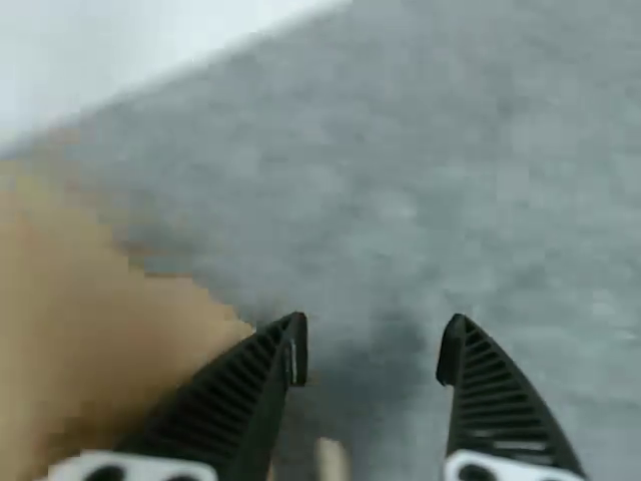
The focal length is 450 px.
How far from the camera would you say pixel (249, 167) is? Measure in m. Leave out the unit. 0.190
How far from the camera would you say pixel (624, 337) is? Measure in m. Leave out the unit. 0.133
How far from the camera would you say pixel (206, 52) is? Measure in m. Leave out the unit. 0.209
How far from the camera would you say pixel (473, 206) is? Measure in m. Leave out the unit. 0.160
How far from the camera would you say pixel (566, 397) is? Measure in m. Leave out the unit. 0.131
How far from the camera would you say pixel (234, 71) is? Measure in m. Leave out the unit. 0.213
